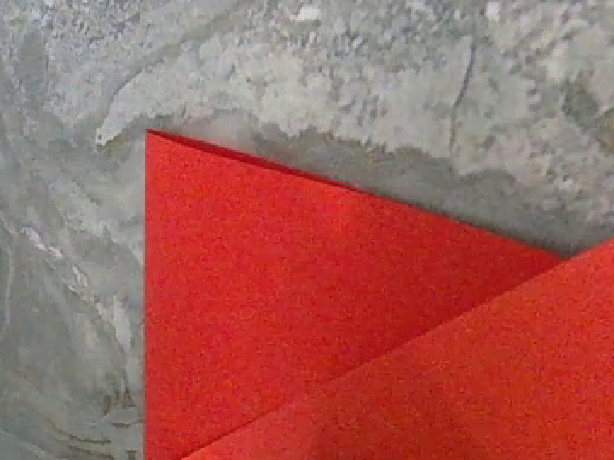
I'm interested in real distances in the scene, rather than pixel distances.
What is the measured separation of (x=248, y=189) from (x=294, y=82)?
1.6 centimetres

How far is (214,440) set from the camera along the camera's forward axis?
0.104m

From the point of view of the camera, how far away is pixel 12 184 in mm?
140

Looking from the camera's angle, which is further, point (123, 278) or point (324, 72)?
point (123, 278)

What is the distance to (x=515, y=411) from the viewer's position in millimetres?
69

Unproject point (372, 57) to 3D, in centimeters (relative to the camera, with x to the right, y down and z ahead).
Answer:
(0.7, -1.9, 7.5)

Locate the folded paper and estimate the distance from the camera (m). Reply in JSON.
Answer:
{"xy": [432, 343], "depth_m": 0.074}

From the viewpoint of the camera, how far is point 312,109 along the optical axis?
83mm

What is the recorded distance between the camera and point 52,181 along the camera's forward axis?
12.9cm

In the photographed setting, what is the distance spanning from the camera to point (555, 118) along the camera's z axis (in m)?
0.063

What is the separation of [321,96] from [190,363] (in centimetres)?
4.9

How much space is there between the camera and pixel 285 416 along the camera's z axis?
92 mm

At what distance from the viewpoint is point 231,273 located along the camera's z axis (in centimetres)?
9.5

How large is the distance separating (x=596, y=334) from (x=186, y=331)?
2.47 inches

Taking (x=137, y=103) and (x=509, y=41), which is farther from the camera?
(x=137, y=103)

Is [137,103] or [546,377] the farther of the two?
[137,103]

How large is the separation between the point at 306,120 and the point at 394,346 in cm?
3.0

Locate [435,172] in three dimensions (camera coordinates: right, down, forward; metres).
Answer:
(0.014, -0.006, 0.073)
